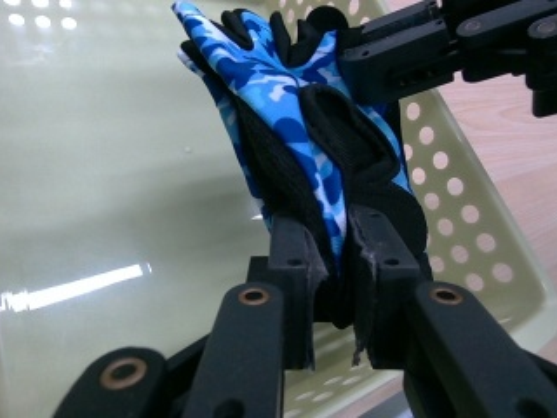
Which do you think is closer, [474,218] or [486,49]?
[486,49]

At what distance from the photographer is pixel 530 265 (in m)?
0.157

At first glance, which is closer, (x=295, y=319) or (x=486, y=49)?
(x=295, y=319)

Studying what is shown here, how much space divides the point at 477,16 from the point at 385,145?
0.187ft

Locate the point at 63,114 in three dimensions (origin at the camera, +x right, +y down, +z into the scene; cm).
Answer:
(-11.1, -4.9, 19.9)

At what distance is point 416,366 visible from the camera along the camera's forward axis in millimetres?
69

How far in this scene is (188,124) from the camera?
226 mm

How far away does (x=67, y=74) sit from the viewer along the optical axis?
0.209m

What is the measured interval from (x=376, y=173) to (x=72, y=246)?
0.457 ft

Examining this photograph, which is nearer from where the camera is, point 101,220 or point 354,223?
point 354,223

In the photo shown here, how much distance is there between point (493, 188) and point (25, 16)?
0.262 meters

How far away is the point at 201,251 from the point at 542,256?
278mm

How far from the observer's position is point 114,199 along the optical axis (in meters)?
0.190

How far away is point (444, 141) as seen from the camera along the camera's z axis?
183mm

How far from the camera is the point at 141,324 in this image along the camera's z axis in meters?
0.170

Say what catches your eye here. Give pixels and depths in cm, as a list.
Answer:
- blue camouflage cloth glove (293, 105): 9.2 cm
- pale green perforated plastic basket (58, 175): 18.5 cm

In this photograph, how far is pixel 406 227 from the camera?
0.371ft

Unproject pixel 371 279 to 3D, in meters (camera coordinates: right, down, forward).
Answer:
(0.019, 0.014, 0.074)
